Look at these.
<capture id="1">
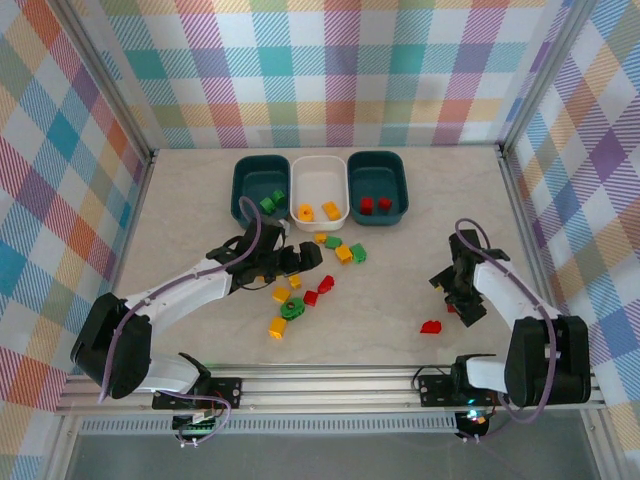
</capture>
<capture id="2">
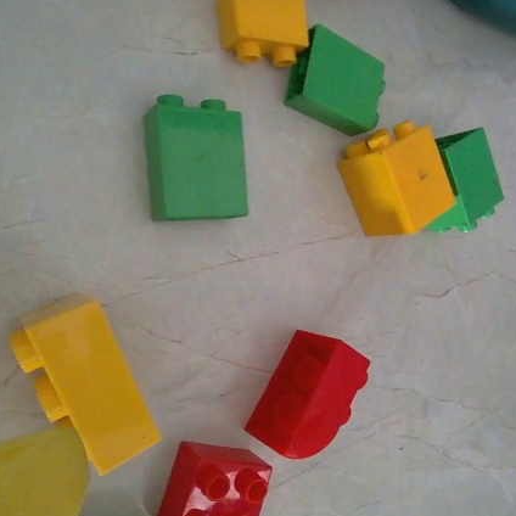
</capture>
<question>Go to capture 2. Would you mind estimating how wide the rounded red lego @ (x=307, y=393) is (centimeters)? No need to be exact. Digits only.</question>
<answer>4</answer>
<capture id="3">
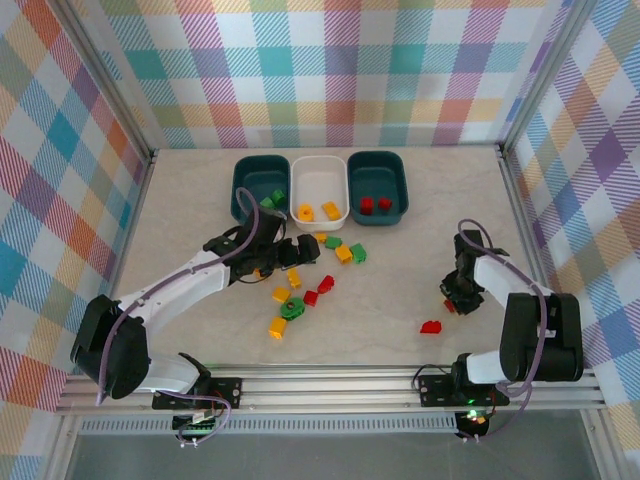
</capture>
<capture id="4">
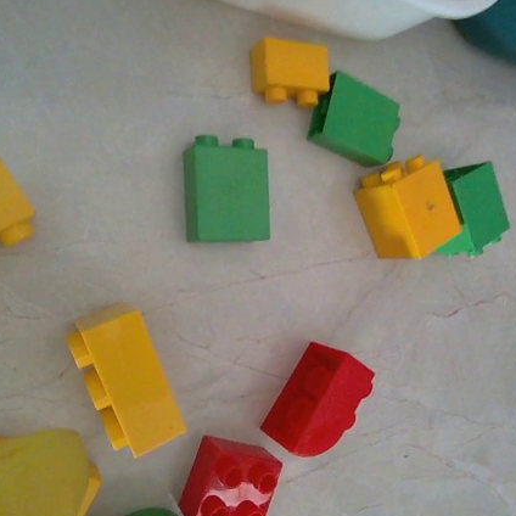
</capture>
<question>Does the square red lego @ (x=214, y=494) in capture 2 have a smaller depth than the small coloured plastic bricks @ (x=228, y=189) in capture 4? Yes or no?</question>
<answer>yes</answer>
